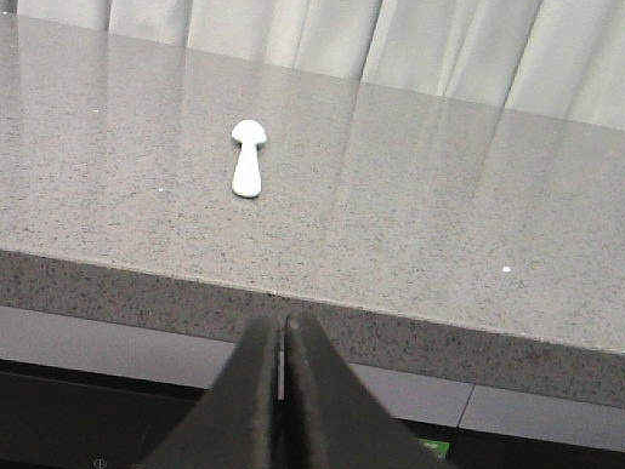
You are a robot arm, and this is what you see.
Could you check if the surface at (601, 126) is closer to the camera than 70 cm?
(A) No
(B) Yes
(A) No
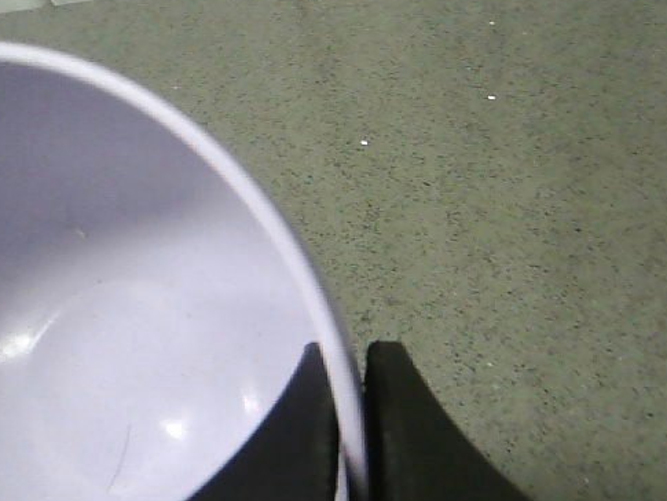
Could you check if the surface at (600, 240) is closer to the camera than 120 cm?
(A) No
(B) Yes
(B) Yes
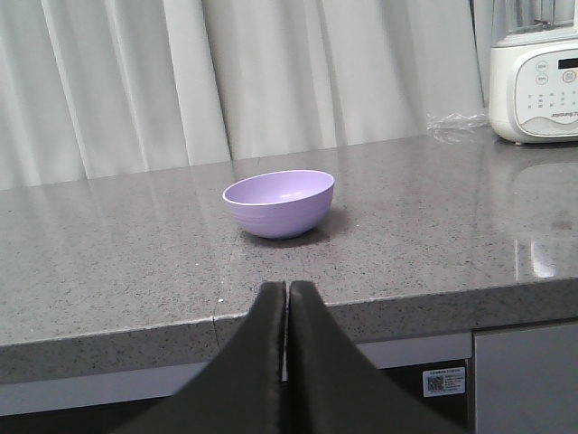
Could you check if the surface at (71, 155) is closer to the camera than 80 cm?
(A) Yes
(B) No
(B) No
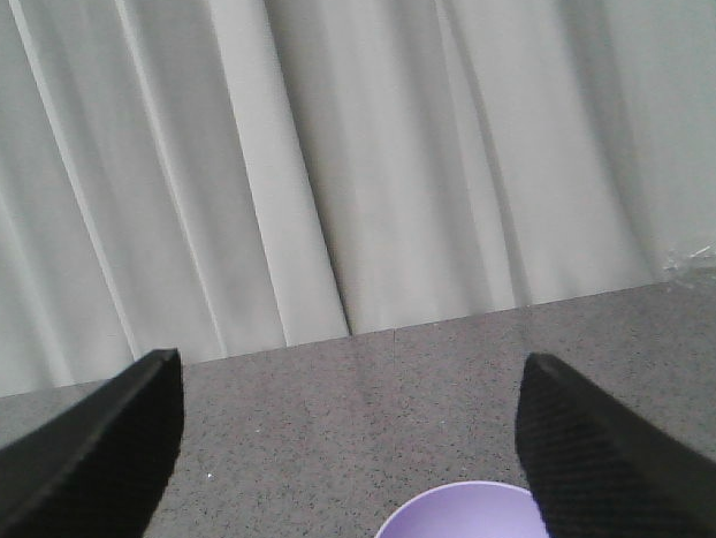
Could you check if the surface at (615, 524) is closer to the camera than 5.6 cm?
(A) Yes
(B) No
(B) No
